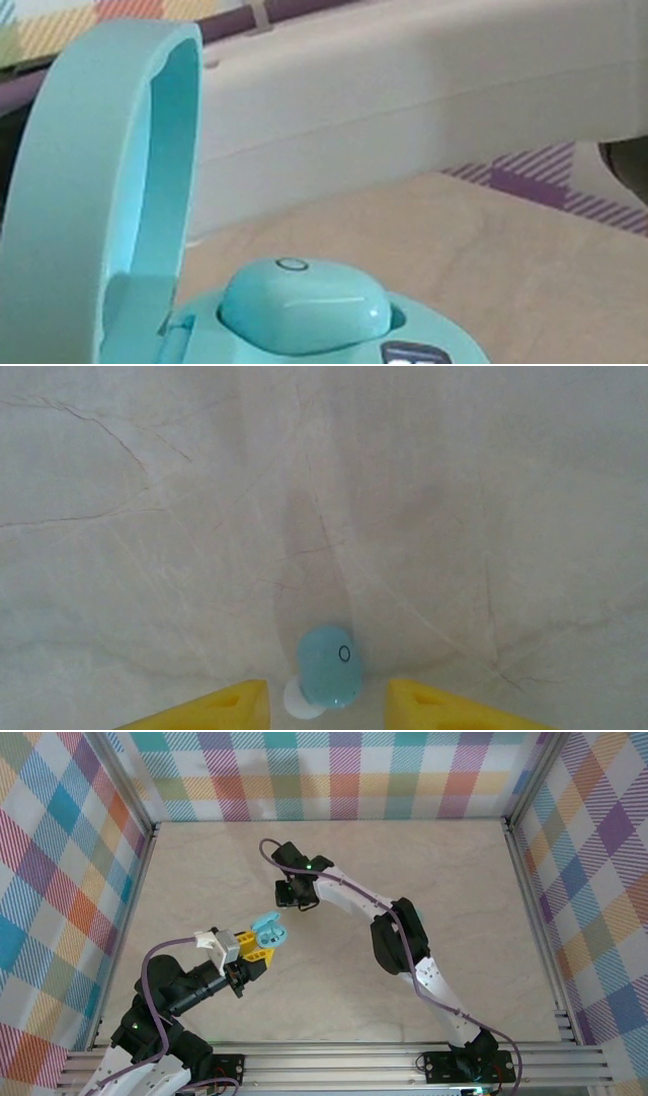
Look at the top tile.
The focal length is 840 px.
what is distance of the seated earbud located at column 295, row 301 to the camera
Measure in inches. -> 3.8
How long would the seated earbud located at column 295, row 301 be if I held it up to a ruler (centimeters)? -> 2.1
